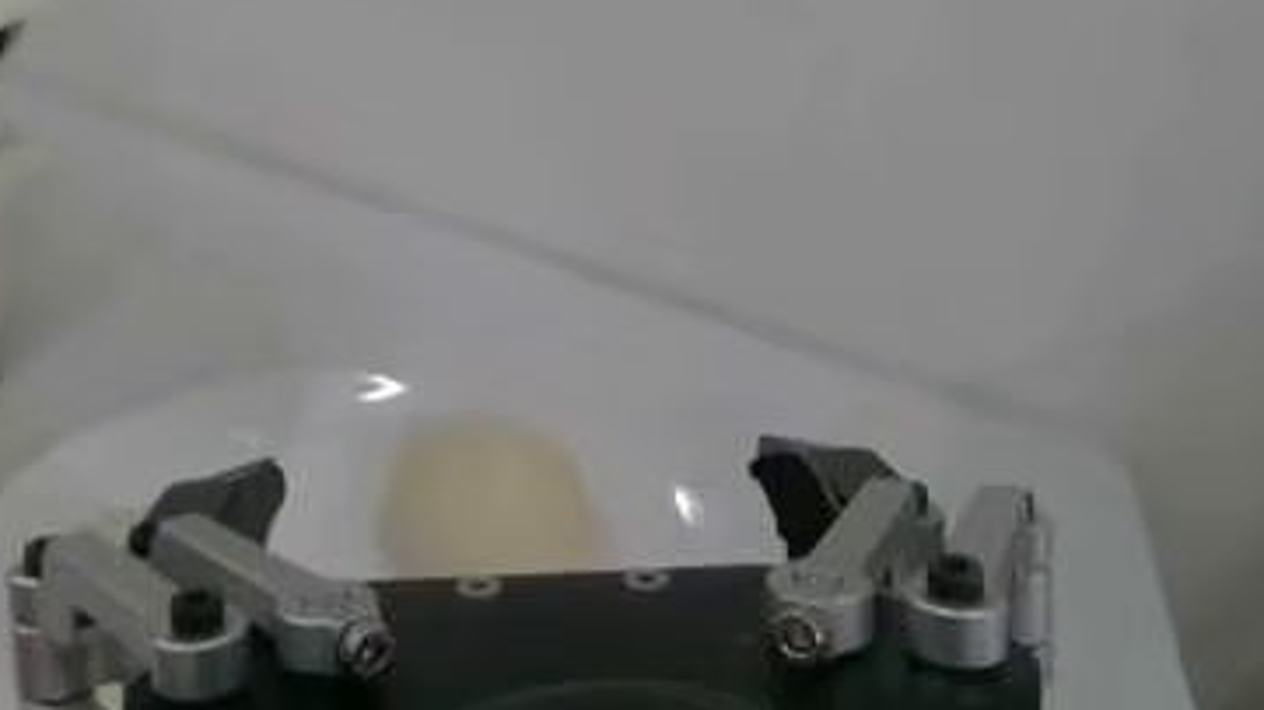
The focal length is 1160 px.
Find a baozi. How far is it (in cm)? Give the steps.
Location: (484, 494)
Endpoints: (383, 496), (586, 496)
Span in pixels = 586 - 383 = 203 px
Physical span: about 7.8 cm
Distance from the camera = focal length * physical span / span in pixels = 1160 * 7.8 / 203 = 44.6 cm
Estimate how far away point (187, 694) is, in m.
0.139
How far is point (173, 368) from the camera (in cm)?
51.5
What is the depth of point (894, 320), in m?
0.590
